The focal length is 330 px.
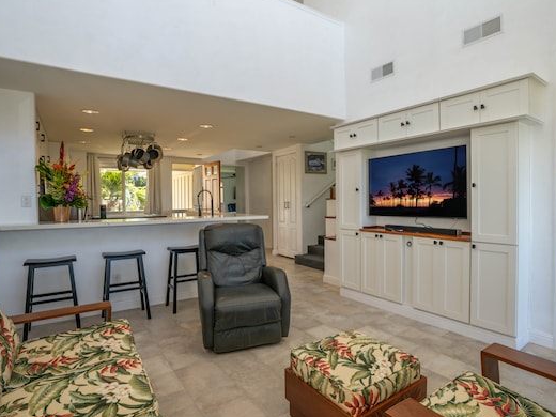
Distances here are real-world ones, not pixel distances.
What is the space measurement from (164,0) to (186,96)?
89 centimetres

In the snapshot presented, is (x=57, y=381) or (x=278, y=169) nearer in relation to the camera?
(x=57, y=381)

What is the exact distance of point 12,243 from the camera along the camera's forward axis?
3.57 m

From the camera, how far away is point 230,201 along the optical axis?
384 inches

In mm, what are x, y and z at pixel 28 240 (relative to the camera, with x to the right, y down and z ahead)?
(-2617, 330, 3646)

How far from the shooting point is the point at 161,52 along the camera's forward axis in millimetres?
3228

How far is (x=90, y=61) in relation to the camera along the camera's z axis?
292 centimetres

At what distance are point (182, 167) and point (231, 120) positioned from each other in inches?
211

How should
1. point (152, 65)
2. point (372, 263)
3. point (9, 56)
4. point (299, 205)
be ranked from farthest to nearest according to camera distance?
1. point (299, 205)
2. point (372, 263)
3. point (152, 65)
4. point (9, 56)

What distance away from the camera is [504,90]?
8.82ft

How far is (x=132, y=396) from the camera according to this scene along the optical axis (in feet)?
4.79

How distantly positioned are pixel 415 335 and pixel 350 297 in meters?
1.27

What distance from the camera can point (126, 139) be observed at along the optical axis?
549cm

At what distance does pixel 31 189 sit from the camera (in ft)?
11.6

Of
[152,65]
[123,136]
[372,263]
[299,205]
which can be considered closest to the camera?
[152,65]

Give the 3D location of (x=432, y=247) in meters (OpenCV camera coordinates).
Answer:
(1.59, 0.40, 3.31)

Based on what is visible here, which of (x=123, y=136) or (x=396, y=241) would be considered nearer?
(x=396, y=241)

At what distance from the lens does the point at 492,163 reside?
2.83m

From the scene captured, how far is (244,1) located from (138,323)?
370 cm

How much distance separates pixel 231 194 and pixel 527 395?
8.43 metres

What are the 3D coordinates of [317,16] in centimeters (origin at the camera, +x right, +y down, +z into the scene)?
(52, -253, 431)

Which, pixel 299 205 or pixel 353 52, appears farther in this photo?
pixel 299 205

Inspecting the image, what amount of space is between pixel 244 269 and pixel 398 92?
272cm
